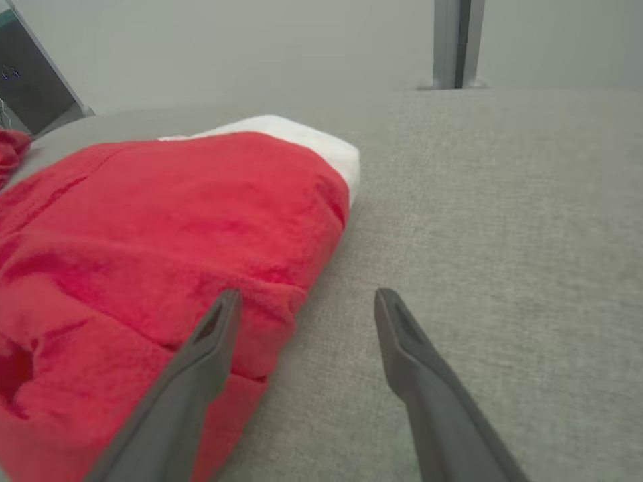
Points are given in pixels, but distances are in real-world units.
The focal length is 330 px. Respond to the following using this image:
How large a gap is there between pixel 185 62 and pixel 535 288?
2.706ft

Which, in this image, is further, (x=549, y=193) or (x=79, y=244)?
(x=549, y=193)

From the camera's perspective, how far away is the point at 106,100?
89.8 centimetres

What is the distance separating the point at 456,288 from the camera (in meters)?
0.136

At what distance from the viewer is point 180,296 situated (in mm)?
95

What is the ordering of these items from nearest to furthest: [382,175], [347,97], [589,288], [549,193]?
[589,288]
[549,193]
[382,175]
[347,97]

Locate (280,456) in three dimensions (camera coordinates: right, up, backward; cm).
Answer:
(-1.4, -7.3, -10.5)

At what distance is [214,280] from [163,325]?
2.0 centimetres

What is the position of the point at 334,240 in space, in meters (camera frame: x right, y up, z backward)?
(0.005, 0.000, -0.134)

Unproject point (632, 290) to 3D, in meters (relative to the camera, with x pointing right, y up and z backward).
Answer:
(0.114, -0.018, -0.122)

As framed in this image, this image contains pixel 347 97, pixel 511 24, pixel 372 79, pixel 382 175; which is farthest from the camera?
pixel 372 79

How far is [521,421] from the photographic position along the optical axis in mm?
99

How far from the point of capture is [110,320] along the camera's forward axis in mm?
86

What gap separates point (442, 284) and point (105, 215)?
13.8 centimetres

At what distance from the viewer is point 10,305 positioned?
0.304ft

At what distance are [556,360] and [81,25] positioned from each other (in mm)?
1052

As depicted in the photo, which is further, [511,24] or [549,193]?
[511,24]

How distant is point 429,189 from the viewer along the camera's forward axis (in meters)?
0.185

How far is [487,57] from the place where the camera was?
52.7cm

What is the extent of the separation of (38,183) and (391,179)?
0.593 ft

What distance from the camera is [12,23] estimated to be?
1500mm

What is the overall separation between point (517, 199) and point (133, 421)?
17.9cm

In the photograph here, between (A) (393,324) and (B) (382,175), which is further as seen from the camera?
(B) (382,175)
